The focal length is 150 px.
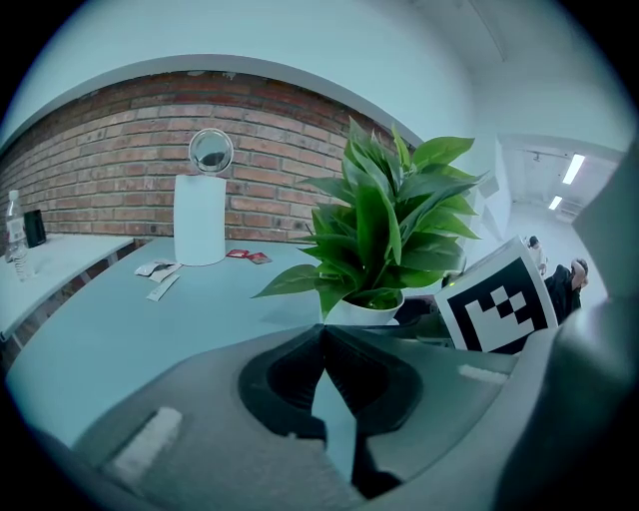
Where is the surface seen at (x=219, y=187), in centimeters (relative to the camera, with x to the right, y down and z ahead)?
(-24.1, -15.9, 30.3)

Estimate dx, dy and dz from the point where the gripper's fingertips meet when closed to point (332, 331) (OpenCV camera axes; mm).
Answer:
(0, -2, -17)

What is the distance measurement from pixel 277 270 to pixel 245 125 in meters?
0.54

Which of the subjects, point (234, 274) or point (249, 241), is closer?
point (234, 274)

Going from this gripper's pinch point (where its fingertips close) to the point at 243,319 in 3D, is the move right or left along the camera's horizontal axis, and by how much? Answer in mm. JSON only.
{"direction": "left", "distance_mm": 125}

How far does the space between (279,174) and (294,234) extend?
25.1 cm

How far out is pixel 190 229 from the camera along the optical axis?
0.919 feet

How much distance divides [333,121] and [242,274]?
0.70 metres

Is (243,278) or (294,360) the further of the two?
(243,278)

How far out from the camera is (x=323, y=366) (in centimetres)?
9.7

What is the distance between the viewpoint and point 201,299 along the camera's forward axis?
214 millimetres

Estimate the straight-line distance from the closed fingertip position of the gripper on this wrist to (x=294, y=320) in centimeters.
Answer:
13.9

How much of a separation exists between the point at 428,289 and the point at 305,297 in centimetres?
40.1

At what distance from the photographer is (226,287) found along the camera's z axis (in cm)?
26.4

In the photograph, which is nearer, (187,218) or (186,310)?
(186,310)

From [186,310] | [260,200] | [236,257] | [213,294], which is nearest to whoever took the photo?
[186,310]

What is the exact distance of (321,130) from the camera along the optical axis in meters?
0.53

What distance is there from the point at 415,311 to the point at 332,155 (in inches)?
25.87

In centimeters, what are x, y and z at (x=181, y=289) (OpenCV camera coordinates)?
(-25.9, 6.8, 21.8)

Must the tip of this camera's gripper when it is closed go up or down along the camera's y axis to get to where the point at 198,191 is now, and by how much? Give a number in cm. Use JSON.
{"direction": "up", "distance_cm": 19.2}

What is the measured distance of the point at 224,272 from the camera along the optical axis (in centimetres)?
31.3

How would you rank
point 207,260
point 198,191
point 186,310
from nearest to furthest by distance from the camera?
1. point 186,310
2. point 198,191
3. point 207,260

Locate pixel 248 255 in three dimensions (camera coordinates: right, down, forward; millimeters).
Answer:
(-216, 7, 424)

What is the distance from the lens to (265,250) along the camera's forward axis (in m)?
0.50

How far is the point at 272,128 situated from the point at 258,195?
267 mm

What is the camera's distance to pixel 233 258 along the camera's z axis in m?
0.39

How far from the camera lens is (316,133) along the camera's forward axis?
1.720 ft
